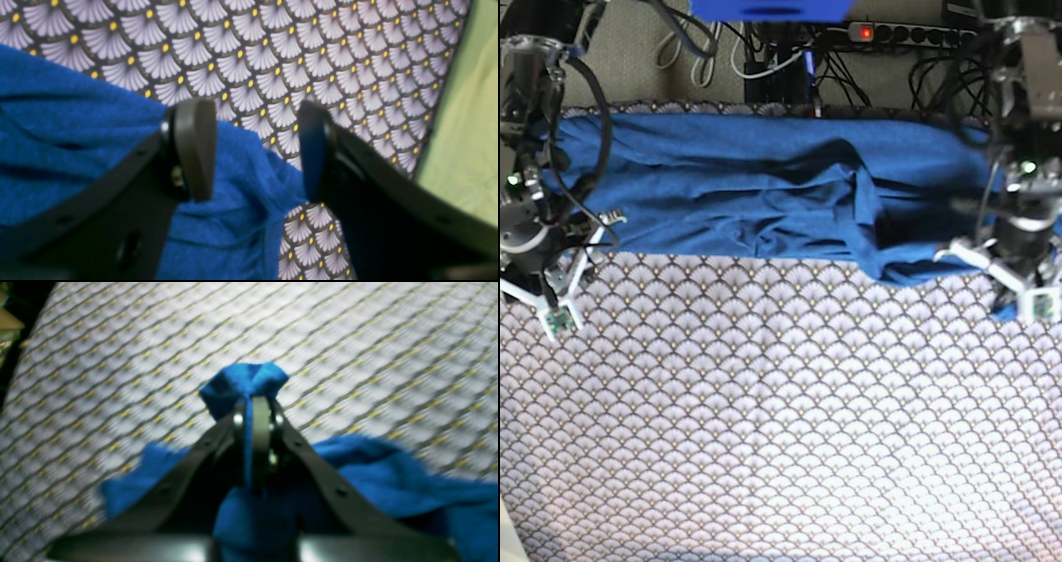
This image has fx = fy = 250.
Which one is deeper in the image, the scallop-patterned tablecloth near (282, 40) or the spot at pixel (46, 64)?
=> Looks like the scallop-patterned tablecloth near (282, 40).
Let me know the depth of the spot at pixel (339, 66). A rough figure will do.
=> It's 24 centimeters away.
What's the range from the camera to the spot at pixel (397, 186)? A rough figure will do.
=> Roughly 6 centimeters from the viewpoint.
